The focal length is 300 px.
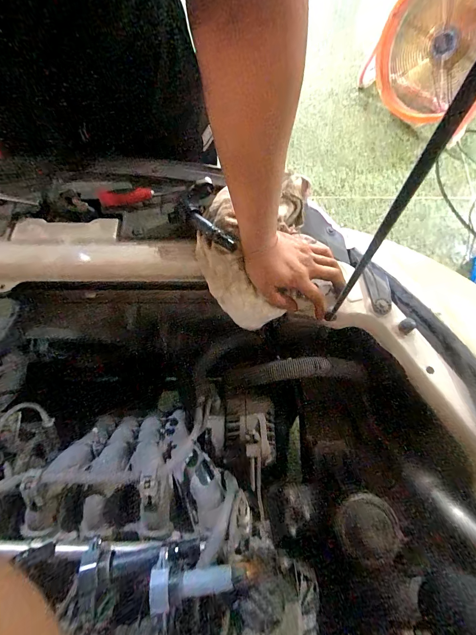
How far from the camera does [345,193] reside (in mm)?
1376

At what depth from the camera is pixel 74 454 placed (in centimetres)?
45.9

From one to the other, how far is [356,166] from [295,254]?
3.958 feet

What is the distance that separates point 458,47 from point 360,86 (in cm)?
39.0

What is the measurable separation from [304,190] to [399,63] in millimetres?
1335

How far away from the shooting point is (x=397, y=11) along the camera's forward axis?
1301mm

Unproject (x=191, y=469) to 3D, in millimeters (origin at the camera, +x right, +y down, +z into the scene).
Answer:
(-68, 223, 443)

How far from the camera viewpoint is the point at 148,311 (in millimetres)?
579

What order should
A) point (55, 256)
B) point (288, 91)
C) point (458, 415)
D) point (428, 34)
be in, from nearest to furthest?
point (288, 91)
point (458, 415)
point (55, 256)
point (428, 34)

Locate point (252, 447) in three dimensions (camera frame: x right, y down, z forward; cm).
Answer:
(2.3, 20.4, 47.5)

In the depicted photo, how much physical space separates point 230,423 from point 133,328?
0.251 metres

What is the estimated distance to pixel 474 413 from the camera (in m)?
0.418

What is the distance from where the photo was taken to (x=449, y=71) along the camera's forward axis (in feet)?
4.245

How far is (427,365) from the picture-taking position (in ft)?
1.469

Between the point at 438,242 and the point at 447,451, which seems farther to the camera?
the point at 438,242

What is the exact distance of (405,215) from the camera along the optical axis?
138.8cm

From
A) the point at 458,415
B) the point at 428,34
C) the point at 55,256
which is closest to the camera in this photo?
the point at 458,415

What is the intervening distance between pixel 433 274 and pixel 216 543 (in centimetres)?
52.2

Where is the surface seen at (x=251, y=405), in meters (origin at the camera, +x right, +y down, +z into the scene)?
(0.023, 0.156, 0.534)

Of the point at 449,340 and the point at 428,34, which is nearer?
the point at 449,340

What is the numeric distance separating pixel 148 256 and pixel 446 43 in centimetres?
151.8

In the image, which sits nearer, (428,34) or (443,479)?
(443,479)

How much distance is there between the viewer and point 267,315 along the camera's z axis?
0.490 m
